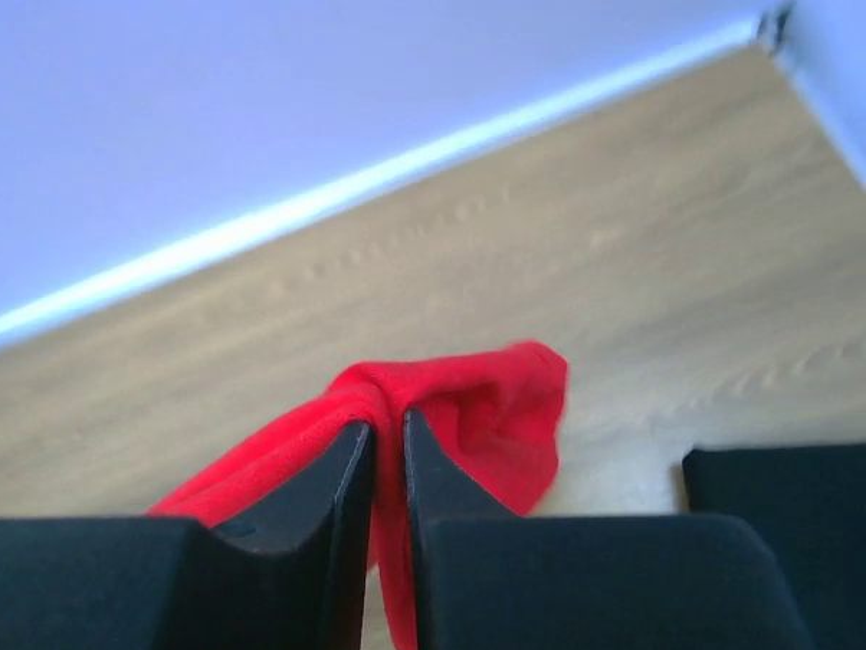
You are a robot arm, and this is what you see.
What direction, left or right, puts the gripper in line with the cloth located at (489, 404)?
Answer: Right.
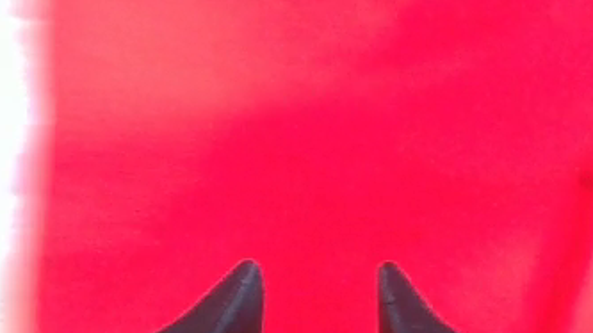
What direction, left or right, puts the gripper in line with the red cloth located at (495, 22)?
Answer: Right.
